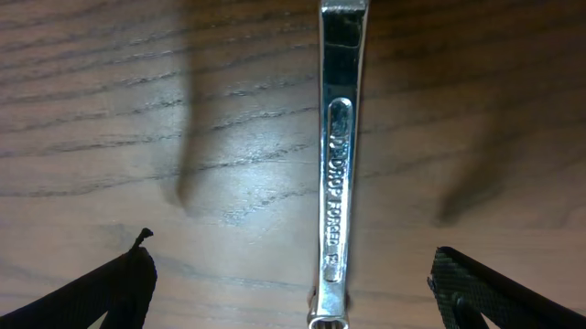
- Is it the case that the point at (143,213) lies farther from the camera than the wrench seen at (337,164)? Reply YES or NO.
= YES.
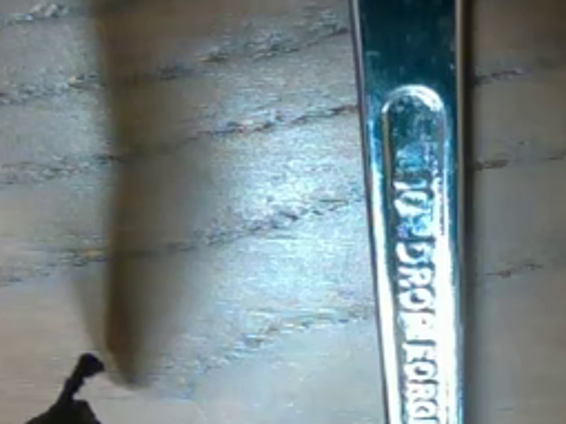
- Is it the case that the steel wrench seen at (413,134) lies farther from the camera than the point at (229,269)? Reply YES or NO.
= NO.
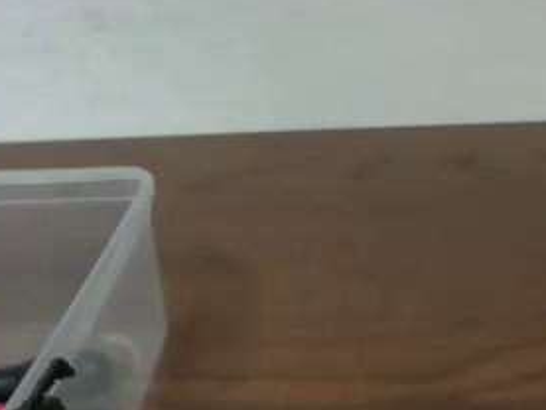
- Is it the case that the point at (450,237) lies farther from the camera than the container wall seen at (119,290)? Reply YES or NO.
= YES.
